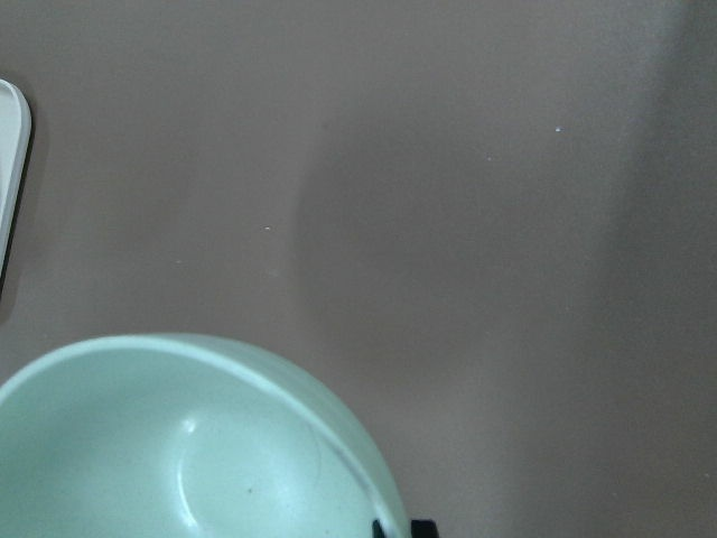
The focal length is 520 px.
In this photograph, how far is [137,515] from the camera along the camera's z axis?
0.19 m

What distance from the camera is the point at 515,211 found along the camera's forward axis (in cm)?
25.4

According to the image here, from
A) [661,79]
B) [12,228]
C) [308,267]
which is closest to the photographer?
[661,79]

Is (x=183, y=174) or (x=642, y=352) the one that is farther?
(x=183, y=174)

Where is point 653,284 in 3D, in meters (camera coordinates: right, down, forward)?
(0.130, 0.007, 0.229)

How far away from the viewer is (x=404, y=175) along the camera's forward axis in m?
0.28

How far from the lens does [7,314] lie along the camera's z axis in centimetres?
43.8

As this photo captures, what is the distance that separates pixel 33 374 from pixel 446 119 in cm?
21.4

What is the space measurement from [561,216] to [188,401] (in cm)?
18.3

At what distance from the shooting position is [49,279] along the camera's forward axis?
412 millimetres

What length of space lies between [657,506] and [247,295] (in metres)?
0.24

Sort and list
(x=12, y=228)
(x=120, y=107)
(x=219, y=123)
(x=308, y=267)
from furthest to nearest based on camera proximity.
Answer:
(x=12, y=228) → (x=120, y=107) → (x=219, y=123) → (x=308, y=267)

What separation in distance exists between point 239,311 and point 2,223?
247mm

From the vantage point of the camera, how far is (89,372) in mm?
181

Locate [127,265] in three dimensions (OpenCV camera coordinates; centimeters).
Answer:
(-16.8, -0.2, 37.3)

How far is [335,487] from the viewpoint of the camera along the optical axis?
18.4 centimetres

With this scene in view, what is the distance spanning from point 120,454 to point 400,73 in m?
0.22

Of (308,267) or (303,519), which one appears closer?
(303,519)

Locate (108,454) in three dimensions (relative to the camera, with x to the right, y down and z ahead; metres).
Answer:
(-0.091, 0.068, 0.187)

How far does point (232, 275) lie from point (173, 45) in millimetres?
163

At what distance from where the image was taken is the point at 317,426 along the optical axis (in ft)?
0.61

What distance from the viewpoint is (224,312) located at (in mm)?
335

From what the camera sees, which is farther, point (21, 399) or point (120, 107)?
point (120, 107)
